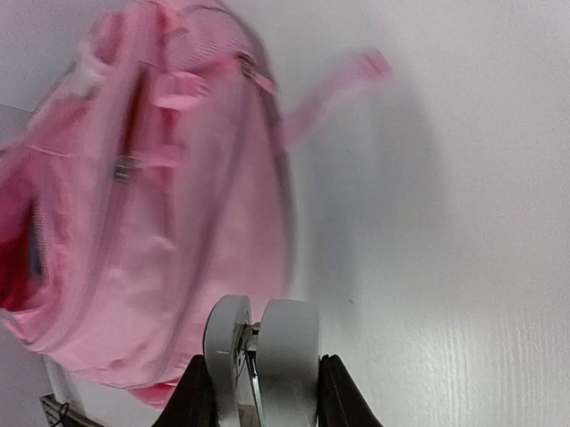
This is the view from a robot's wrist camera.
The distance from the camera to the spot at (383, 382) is 211 mm.
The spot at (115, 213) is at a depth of 160 mm.
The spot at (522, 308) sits 170 mm from the camera.
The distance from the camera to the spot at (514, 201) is 177 mm.
